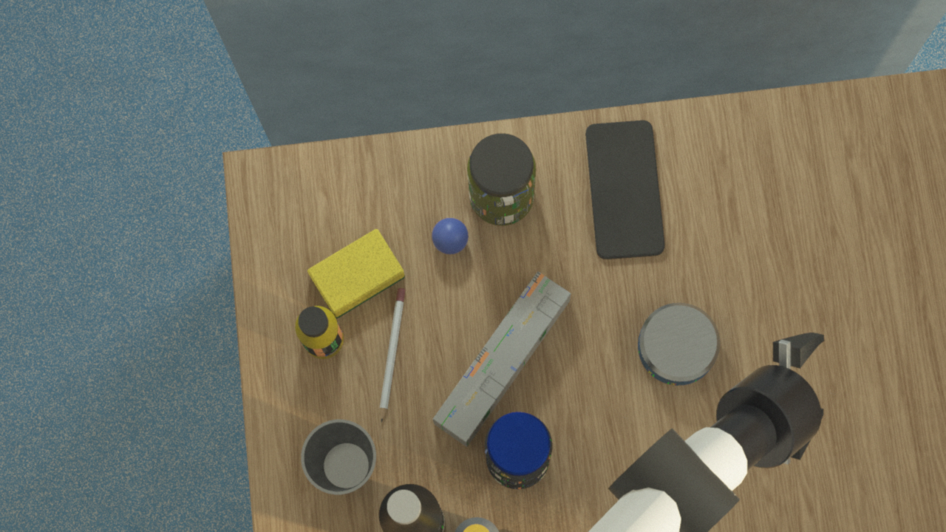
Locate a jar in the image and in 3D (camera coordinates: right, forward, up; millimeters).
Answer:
(518, 450), at (45, 1558, -182)

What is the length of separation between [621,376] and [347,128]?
77.8 cm

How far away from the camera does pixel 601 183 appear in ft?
5.714

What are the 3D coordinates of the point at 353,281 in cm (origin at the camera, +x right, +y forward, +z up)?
(-12.8, 170.0, -1.7)

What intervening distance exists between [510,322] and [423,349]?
10.4 cm

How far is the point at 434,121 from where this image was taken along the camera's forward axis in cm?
233.5

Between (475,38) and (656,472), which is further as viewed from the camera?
(475,38)

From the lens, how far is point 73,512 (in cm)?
257.7

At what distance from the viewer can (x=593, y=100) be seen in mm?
2323

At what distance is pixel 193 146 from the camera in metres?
2.720

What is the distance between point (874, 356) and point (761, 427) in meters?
0.378

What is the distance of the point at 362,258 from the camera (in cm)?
170.6

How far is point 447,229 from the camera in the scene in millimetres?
1700

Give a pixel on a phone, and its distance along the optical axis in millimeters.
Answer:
(624, 190), 1739 millimeters

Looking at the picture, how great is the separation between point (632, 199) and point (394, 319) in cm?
29.2

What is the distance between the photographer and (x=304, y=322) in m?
1.619

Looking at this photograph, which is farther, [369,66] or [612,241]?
[369,66]

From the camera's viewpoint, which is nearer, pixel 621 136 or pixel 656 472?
pixel 656 472

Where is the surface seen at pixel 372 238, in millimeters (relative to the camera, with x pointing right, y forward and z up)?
(-108, 1711, 30)
